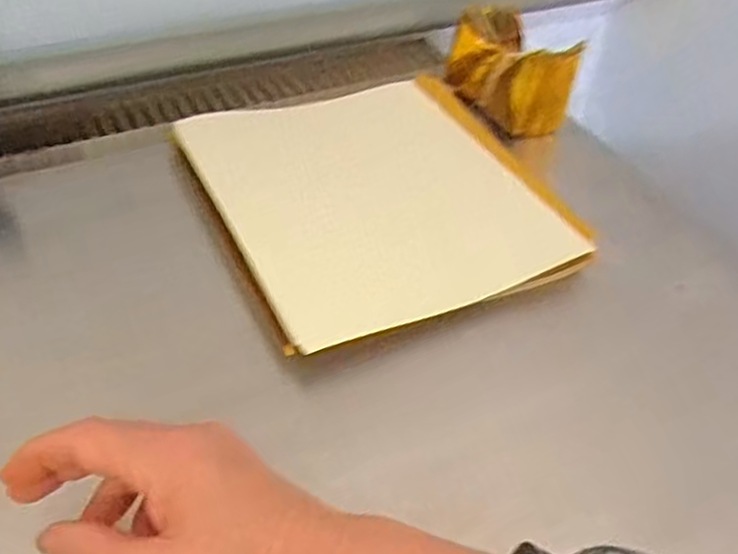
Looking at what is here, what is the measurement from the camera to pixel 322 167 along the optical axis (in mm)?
569

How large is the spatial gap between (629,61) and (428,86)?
38.3 cm

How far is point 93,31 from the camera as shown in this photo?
2.104ft

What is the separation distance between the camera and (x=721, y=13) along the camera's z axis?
30.48 inches

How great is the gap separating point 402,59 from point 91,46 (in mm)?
286

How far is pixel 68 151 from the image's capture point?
59.5cm

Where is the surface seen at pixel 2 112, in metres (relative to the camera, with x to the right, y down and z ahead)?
(-0.296, -0.132, 0.599)

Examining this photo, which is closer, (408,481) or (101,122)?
(408,481)

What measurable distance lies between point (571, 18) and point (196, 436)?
0.802 metres

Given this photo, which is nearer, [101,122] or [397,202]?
[397,202]

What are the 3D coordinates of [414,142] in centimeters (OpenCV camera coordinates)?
(3.6, -10.7, 59.1)

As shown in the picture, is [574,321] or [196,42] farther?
[196,42]

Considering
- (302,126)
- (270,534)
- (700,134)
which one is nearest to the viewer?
(270,534)

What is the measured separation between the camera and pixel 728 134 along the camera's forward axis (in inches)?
33.00

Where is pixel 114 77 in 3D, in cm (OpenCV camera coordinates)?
(-22.6, -17.7, 65.8)

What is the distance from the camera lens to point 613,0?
2.870 ft

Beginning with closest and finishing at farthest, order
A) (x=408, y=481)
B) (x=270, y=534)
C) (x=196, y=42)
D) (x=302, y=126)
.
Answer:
1. (x=270, y=534)
2. (x=408, y=481)
3. (x=302, y=126)
4. (x=196, y=42)

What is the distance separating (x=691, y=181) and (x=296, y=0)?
53.8 centimetres

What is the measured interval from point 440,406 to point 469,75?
29.6 centimetres

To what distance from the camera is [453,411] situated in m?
0.551

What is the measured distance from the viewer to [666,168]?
0.934m

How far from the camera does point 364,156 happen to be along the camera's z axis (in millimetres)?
583
